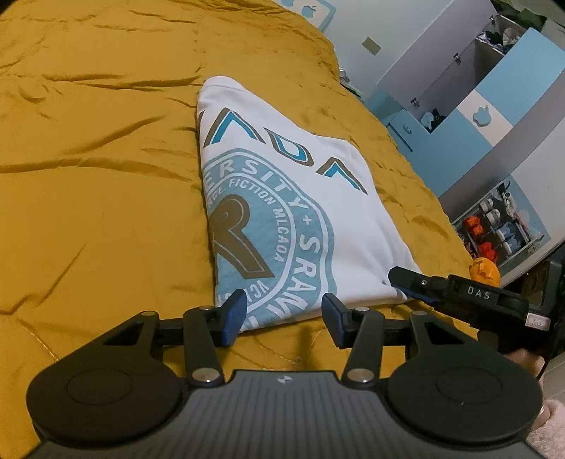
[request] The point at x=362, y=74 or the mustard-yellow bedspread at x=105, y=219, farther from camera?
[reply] point at x=362, y=74
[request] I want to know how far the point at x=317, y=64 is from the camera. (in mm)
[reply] 1202
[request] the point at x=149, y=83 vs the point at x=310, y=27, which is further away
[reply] point at x=310, y=27
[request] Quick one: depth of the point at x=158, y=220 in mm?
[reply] 188
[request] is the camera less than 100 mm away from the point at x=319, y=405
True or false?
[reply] true
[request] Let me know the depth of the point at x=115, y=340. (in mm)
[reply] 71
